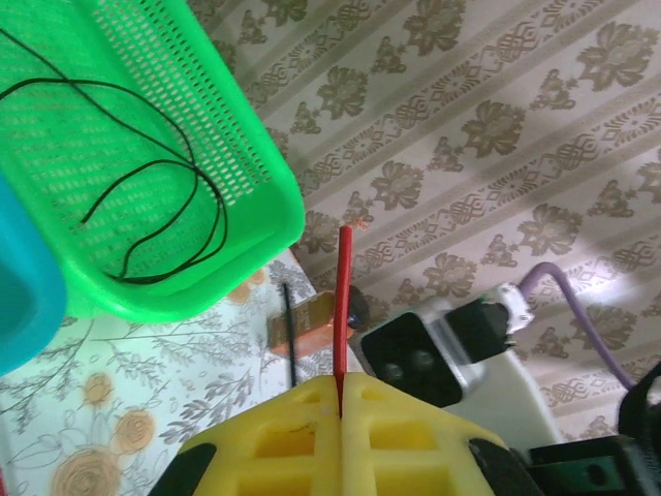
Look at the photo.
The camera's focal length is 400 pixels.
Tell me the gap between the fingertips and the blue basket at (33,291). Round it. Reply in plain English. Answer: The blue basket at (33,291) sits 0.15 meters from the gripper's fingertips.
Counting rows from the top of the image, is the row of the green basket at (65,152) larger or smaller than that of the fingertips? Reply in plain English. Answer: The row number is smaller for the green basket at (65,152).
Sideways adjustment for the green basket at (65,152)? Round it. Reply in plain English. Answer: In the left-right direction, the green basket at (65,152) is displaced from the claw by 0.22 meters to the left.
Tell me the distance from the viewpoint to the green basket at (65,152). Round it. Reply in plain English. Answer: The distance from the camera to the green basket at (65,152) is 0.33 meters.
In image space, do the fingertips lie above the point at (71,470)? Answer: Yes.
